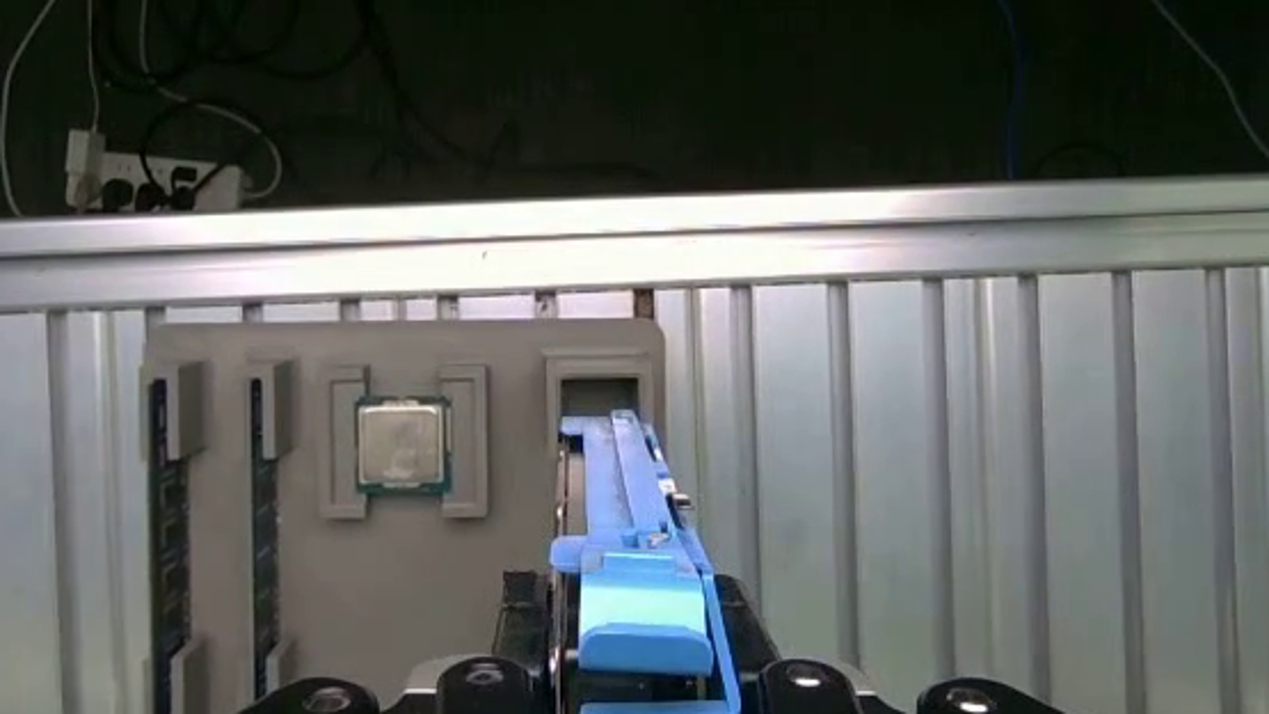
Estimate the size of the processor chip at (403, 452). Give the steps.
True size ≈ 3.6 cm
Opposite edges: (403, 399), (403, 493)
Apparent size = 493 - 399 = 94 px
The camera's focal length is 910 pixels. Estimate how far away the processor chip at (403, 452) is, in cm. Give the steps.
Distance = focal length * true size / apparent size = 910 * 3.6 / 94 = 34.9 cm
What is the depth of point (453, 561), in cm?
36.1
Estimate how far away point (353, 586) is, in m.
0.36
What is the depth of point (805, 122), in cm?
120.5
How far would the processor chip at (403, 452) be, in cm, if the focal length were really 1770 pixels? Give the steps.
Distance = focal length * true size / apparent size = 1770 * 3.6 / 94 = 67.8 cm
